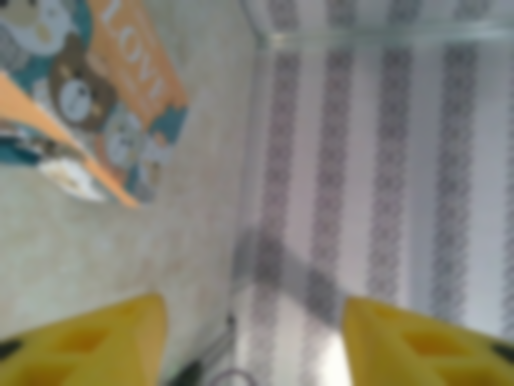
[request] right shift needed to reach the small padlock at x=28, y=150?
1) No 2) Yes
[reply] 1) No
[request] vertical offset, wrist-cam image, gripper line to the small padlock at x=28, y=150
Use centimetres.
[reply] Up 0.6 centimeters.
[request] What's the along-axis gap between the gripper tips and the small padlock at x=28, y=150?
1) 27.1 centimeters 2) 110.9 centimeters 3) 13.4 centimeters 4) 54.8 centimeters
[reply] 3) 13.4 centimeters
